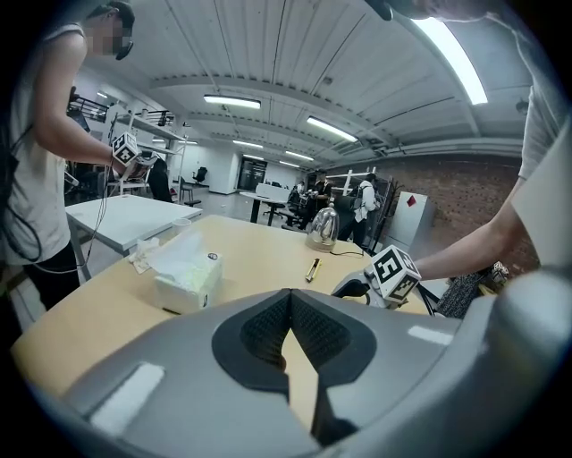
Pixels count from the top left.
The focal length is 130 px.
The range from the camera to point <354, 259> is 63.3cm.
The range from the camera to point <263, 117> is 303.6cm.
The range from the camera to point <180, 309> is 18.5cm.
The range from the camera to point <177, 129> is 257.5cm.
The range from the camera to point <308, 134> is 361.4cm.
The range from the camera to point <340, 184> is 415.8cm.
